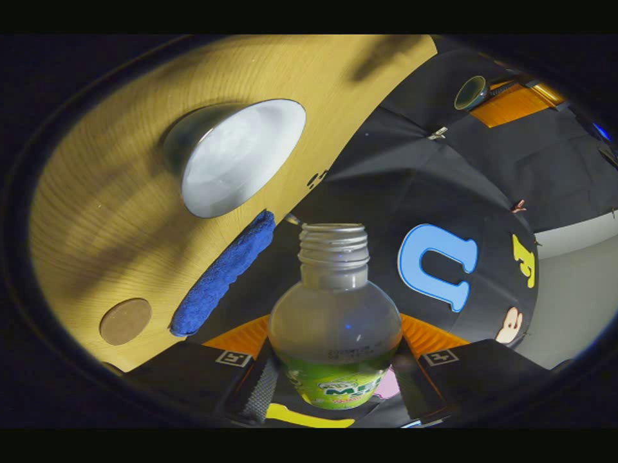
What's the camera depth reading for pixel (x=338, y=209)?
Around 60.6 cm.
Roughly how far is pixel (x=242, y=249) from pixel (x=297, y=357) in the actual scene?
Around 25.2 cm.
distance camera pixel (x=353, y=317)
Around 7.7 cm.
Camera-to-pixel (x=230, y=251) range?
Around 29.2 cm.
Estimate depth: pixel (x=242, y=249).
Around 30.3 cm.
